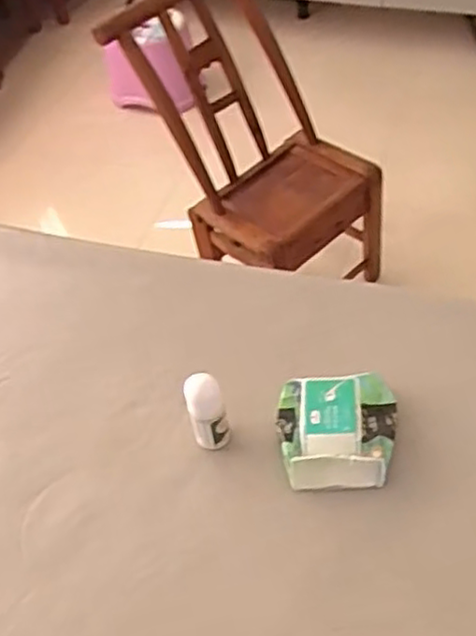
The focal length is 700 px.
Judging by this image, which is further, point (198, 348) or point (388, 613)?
point (198, 348)

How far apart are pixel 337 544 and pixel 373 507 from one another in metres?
0.06

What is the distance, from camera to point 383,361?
2.769 feet

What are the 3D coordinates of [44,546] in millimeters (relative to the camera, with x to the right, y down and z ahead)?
(-204, 246, 745)

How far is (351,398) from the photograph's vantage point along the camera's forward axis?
743mm

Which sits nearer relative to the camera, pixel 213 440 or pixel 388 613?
pixel 388 613

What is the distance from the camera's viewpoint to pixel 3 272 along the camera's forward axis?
1085mm

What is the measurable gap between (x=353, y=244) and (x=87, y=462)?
4.570 ft

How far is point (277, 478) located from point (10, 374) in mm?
389

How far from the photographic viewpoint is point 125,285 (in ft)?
3.30

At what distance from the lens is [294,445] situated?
73.8 centimetres

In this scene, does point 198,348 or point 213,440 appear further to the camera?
point 198,348

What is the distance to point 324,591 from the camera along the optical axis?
65.8cm

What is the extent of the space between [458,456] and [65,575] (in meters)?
0.44

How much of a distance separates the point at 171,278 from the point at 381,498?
0.44 m

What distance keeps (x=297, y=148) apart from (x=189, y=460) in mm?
1316

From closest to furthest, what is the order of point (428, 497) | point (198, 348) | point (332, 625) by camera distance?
point (332, 625), point (428, 497), point (198, 348)

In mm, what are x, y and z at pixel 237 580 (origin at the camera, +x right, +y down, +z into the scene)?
(-1, 267, 682)

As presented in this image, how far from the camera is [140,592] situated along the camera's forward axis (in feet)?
2.26

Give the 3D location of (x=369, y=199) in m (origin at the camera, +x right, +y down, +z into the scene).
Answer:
(0.350, -0.298, 1.851)

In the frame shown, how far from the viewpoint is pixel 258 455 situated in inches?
31.12

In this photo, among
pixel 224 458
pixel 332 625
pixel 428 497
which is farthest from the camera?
pixel 224 458

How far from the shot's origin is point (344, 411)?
721mm
